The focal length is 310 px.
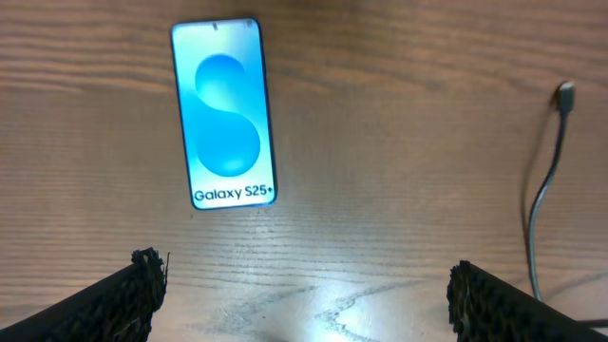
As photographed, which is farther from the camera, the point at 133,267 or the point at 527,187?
the point at 527,187

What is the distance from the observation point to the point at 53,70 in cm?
25.7

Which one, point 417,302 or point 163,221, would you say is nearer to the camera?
point 163,221

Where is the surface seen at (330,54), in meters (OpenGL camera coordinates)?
(0.021, 0.102, -0.269)

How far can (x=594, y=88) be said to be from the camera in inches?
11.36

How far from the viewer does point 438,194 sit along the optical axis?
0.290 metres

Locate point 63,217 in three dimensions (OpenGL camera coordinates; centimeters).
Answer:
(-21.6, -4.1, -27.2)

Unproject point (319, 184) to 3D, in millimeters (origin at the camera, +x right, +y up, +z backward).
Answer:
(12, -12, -283)

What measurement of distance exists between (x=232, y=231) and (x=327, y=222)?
0.088m

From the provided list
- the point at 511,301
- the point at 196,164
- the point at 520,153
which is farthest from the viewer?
the point at 520,153

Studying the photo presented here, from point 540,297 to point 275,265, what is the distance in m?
0.267

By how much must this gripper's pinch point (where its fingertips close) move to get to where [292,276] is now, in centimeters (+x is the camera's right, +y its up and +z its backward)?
(-1.2, -6.6, -19.6)

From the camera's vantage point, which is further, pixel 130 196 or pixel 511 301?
pixel 130 196

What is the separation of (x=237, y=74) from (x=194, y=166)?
86 mm

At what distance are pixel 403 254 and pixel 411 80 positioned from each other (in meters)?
0.162

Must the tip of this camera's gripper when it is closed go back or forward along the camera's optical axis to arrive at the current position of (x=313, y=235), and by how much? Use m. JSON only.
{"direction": "forward", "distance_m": 0.193}

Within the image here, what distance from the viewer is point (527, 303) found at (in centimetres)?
6.8

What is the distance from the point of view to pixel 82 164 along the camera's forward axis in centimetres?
26.7

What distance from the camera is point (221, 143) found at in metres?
0.264

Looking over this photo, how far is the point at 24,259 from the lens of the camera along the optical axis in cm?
27.4

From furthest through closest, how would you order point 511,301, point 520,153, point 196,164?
point 520,153 → point 196,164 → point 511,301

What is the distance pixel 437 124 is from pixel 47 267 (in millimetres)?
378

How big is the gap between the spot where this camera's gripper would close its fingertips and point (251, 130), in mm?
187

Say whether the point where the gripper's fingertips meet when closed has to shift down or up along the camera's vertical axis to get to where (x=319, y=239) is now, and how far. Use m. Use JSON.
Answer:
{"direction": "down", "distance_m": 0.030}

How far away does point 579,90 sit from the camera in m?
0.288

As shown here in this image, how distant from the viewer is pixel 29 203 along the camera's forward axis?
26.8cm

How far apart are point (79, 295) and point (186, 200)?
0.213 metres
